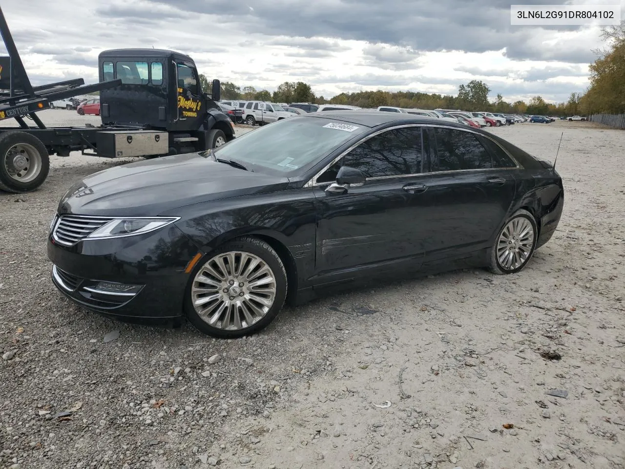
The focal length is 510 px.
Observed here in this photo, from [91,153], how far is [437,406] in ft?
32.7

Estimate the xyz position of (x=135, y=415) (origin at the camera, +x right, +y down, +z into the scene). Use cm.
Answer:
(-100, 102, 289)

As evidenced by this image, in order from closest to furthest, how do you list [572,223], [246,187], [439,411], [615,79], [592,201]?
1. [439,411]
2. [246,187]
3. [572,223]
4. [592,201]
5. [615,79]

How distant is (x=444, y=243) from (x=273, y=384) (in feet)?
7.61

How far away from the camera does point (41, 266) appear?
5.05 metres

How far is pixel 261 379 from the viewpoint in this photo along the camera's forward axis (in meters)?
3.31

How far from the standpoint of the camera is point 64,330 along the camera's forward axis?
12.3 feet

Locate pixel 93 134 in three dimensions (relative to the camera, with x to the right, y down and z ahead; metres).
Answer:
(-4.42, -2.02, 10.40)

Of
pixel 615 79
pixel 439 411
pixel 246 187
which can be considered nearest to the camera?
pixel 439 411

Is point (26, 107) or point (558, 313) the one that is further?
point (26, 107)

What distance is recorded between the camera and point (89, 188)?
4004mm

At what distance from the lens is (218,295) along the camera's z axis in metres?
3.64

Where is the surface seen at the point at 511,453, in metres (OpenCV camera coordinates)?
(1.08, 1.18, 2.78)

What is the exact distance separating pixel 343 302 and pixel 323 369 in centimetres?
114

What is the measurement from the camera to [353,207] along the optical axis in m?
4.14

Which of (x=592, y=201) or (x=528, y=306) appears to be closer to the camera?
(x=528, y=306)

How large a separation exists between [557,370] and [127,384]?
292 centimetres

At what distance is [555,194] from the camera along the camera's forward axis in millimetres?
5750

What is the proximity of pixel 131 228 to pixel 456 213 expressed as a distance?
2.92 m

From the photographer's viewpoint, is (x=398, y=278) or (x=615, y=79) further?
(x=615, y=79)

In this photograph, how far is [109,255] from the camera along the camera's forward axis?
3373mm

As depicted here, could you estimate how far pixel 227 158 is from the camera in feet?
15.4

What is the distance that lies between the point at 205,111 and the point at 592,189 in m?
9.20
